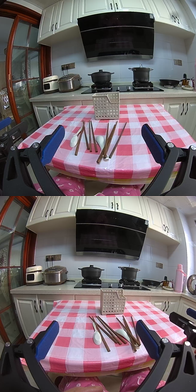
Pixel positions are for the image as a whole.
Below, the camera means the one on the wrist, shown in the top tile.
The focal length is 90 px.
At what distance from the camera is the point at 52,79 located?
1.147 m

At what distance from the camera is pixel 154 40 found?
99.4 cm

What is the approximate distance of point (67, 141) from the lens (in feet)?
1.184

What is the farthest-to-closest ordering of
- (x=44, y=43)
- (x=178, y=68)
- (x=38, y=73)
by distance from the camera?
(x=38, y=73) > (x=44, y=43) > (x=178, y=68)

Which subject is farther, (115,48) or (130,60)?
(130,60)

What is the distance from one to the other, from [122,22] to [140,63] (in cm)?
61.2

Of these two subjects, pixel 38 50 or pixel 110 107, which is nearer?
pixel 110 107

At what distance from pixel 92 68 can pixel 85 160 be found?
1244mm

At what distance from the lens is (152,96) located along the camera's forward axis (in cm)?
67.2

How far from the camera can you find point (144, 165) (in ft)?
0.645

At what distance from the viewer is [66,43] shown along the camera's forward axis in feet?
4.268

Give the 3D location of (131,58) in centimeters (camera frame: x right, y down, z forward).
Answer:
(43.2, -52.4, 109.7)

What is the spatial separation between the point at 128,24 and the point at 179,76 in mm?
1100

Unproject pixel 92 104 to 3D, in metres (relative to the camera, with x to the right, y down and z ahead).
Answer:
(-0.049, 0.058, 0.825)

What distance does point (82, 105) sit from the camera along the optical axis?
0.851 meters

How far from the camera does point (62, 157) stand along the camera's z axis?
0.267 m

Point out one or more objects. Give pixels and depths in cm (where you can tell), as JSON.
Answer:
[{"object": "black range hood", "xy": [117, 35], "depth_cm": 91.1}, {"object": "speckled stone worktop", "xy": [132, 94], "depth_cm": 70.6}, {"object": "red-framed glass door", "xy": [22, 72]}, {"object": "pale tiled wall", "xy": [69, 52], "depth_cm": 133.5}]

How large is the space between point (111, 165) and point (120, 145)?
0.308ft
